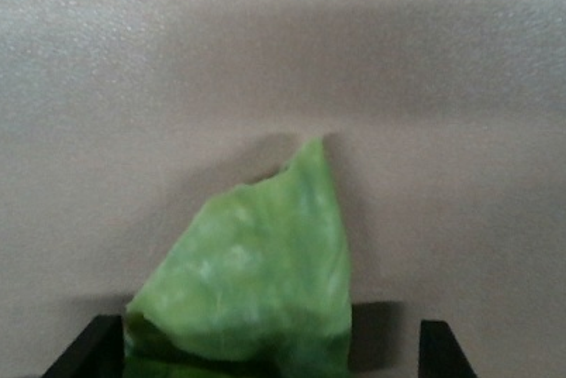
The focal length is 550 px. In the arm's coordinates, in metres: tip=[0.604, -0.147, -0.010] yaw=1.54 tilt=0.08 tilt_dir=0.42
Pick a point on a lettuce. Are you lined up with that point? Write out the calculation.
Lettuce: pixel (252, 319)
Spot straight below the gripper: (271, 349)
Gap right in the picture ≈ -0.003 m
Gap up in the picture ≈ 0.024 m
Picture right, in the arm's axes = (cos(yaw), sin(yaw)) = (cos(1.54), sin(1.54)) = (0.031, 1.000)
Picture up, in the arm's axes = (-sin(yaw), cos(yaw)) = (-1.000, 0.031)
Move = gap right * picture right + gap up * picture up = -0.003 * (0.031, 1.000) + 0.024 * (-1.000, 0.031) = (-0.024, -0.002) m
New position = tip + move = (0.604, -0.147) + (-0.024, -0.002) = (0.580, -0.149) m
Length of the move = sqrt((-0.024)^2 + (-0.002)^2) = 0.024 m
Lined up (within 0.02 m)? 0.024 >= 0.02, so no
